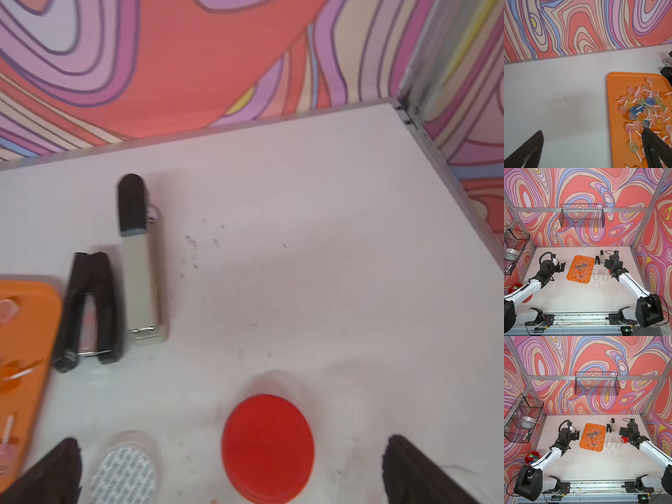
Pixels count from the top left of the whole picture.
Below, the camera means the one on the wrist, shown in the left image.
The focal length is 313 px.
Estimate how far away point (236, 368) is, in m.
0.279
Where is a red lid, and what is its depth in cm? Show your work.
Position in the image: (267, 449)
Opposite edges: (221, 450), (314, 450)
Span in pixels = 314 - 221 = 93 px
Physical span ≈ 6.6 cm
Distance from the camera = focal length · physical span / span in pixels = 313 · 6.6 / 93 = 22.2 cm
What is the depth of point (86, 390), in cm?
27.4
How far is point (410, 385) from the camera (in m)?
0.268
